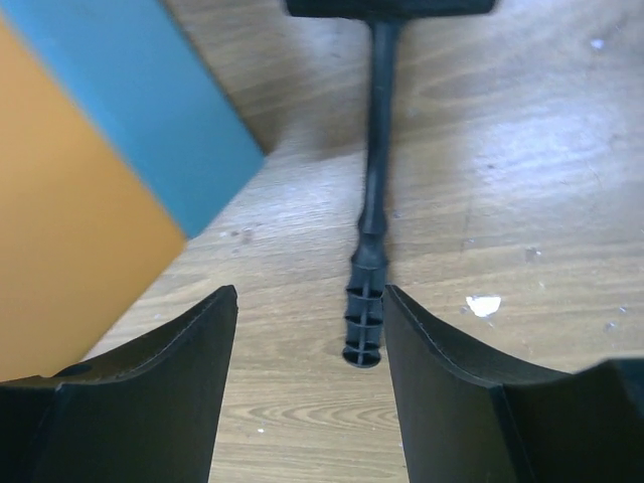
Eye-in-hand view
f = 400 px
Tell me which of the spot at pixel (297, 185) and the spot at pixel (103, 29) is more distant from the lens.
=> The spot at pixel (297, 185)
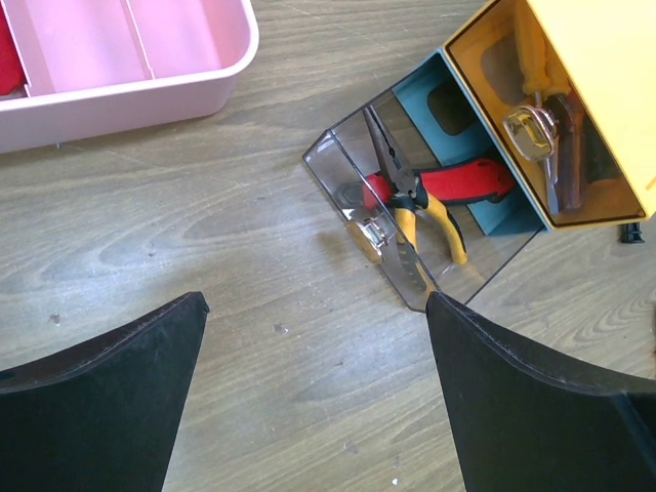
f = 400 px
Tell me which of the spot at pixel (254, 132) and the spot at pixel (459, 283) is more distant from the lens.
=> The spot at pixel (459, 283)
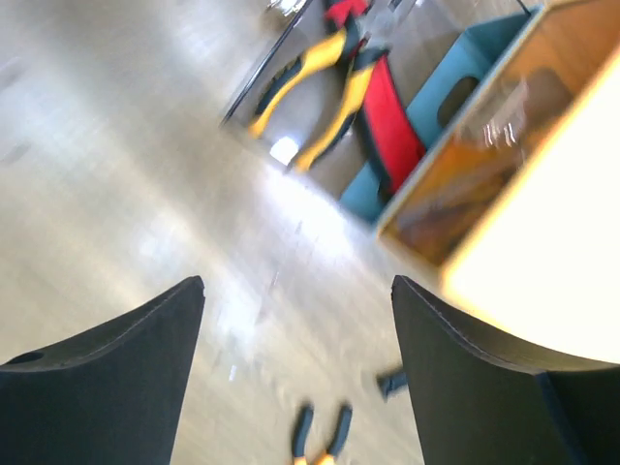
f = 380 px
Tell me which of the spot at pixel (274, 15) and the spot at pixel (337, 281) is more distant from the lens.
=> The spot at pixel (337, 281)
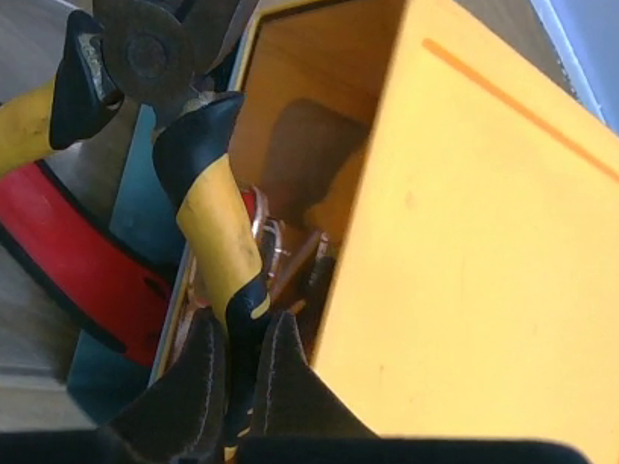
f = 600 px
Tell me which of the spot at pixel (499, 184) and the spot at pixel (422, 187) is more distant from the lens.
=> The spot at pixel (499, 184)
